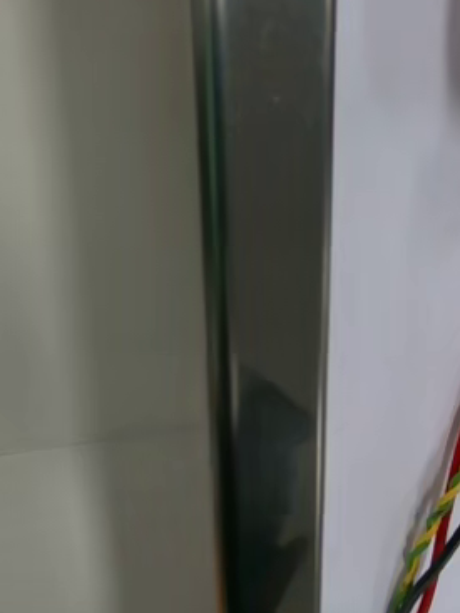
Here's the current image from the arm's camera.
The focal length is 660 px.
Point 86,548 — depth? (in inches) 4.8
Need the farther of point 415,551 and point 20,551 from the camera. point 415,551
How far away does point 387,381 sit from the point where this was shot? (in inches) 5.0
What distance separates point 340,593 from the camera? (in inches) 5.6
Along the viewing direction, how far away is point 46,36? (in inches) 3.7
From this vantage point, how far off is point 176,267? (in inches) 4.2
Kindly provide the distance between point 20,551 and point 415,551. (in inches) 3.3
